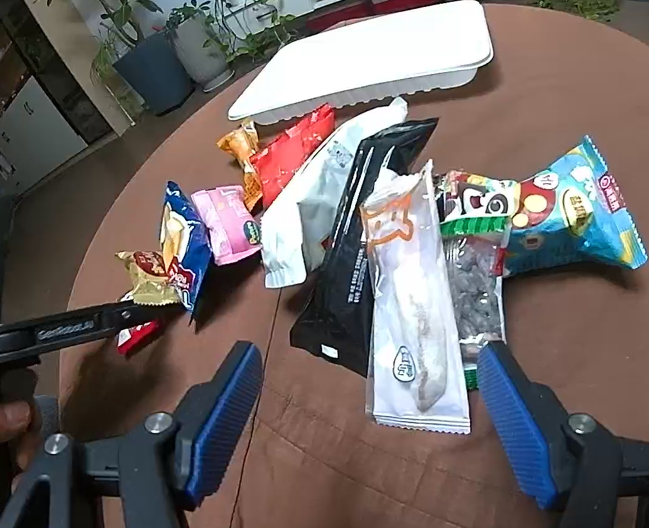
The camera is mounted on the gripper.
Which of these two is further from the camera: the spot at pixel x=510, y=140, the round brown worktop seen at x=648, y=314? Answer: the spot at pixel x=510, y=140
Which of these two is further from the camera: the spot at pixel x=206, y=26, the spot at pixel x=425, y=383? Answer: the spot at pixel x=206, y=26
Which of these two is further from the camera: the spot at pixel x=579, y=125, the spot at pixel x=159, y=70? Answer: the spot at pixel x=159, y=70
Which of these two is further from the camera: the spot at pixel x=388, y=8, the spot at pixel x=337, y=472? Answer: the spot at pixel x=388, y=8
